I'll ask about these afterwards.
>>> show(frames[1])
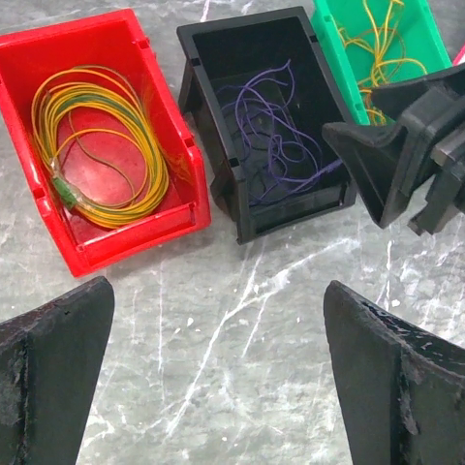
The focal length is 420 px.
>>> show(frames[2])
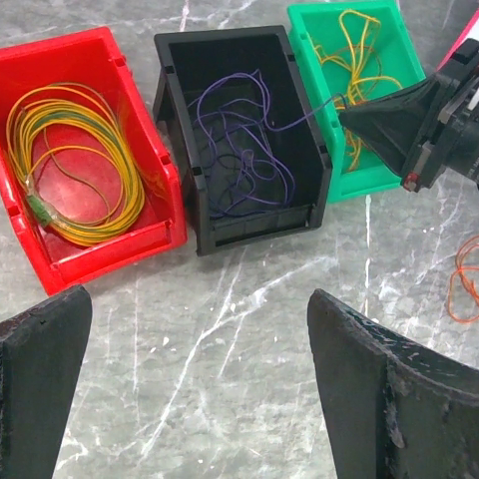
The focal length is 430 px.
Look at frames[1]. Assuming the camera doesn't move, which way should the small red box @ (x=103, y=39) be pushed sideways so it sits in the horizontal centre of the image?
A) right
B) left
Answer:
A
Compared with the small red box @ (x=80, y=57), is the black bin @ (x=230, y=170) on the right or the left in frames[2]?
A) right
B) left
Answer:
A
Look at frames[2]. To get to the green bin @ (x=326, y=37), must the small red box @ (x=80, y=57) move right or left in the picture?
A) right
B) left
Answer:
A
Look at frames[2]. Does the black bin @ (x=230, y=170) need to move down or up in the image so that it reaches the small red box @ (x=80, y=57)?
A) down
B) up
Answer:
B
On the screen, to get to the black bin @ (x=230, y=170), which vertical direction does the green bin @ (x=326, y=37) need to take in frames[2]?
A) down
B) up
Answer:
A
